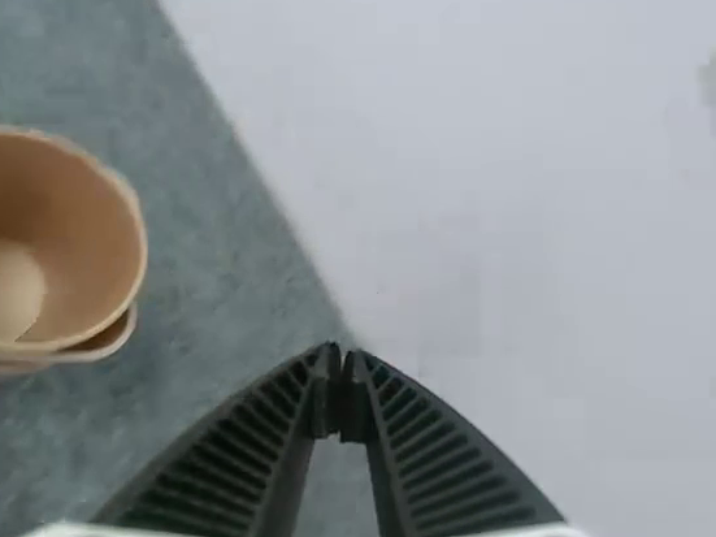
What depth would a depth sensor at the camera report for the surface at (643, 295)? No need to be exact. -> 38 cm.
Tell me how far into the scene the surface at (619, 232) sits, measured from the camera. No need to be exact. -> 37 cm.
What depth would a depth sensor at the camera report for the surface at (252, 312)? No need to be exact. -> 49 cm.
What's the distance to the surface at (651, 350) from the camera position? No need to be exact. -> 39 cm.
